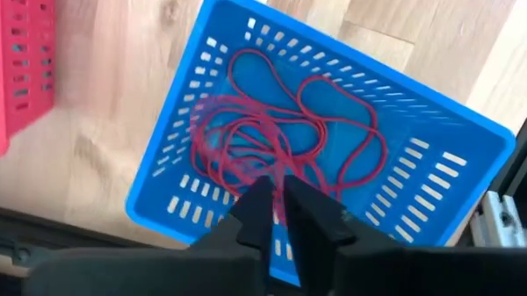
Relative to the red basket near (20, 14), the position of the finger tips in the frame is lower.
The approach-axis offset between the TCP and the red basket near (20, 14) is 48 millimeters.
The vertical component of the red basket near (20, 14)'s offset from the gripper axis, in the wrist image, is 66 millimeters up.
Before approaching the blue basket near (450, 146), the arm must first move 97 millimeters right and 1 millimeter up.
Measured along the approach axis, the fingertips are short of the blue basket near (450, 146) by 44 millimeters.
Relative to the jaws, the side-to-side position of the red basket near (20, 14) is 117 millimeters left.
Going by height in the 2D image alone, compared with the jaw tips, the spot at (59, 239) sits lower.
